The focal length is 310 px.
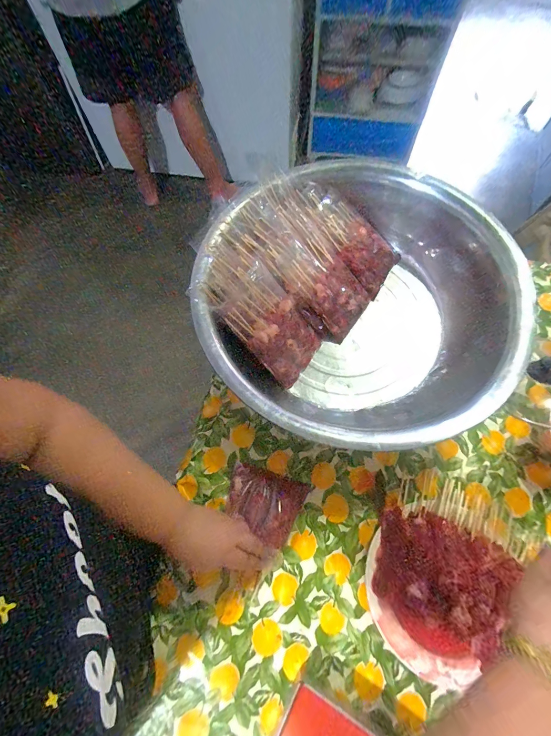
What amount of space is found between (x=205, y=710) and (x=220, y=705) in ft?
0.070

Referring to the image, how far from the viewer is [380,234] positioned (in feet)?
2.349

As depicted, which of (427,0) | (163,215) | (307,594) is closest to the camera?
(163,215)

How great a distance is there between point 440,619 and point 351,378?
41.1cm

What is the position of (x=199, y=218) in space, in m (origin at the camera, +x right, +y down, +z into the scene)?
(-0.135, -0.263, 0.546)

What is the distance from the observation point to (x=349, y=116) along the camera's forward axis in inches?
64.24

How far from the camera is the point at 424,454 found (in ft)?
1.998

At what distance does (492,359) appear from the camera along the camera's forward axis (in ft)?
1.822

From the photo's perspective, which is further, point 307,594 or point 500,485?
point 500,485

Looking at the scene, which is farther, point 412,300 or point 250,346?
point 412,300

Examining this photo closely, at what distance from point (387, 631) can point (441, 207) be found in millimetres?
765

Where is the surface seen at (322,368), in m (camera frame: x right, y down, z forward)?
(0.103, 0.001, 0.673)

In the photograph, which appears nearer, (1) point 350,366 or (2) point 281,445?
(2) point 281,445

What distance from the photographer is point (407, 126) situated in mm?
1691

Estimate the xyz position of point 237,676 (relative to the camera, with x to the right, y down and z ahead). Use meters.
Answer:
(-0.058, 0.473, 0.474)

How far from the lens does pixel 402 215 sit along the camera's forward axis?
2.180 ft

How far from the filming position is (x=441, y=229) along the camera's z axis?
25.15 inches

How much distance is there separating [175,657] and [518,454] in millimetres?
699

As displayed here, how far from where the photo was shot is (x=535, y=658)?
0.248 meters

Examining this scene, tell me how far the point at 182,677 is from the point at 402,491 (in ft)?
1.506

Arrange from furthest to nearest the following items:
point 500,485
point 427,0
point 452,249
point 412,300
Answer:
point 427,0, point 412,300, point 452,249, point 500,485

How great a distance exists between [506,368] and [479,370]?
4.4 cm

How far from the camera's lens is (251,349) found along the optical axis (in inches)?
23.56
